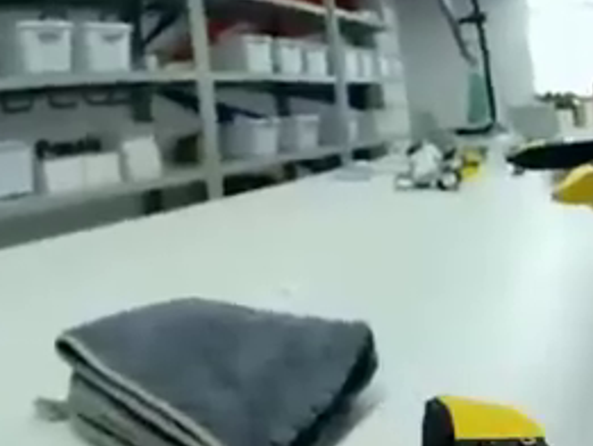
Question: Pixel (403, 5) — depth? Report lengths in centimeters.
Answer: Roughly 596.7 cm

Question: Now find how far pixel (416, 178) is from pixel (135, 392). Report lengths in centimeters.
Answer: Roughly 111.7 cm

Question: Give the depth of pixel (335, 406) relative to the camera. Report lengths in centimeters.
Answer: Roughly 29.0 cm

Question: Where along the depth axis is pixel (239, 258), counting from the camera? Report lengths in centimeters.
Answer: Roughly 73.6 cm

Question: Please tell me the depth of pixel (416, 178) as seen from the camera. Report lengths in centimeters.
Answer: Roughly 128.4 cm

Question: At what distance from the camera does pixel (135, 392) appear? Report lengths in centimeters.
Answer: Roughly 27.5 cm

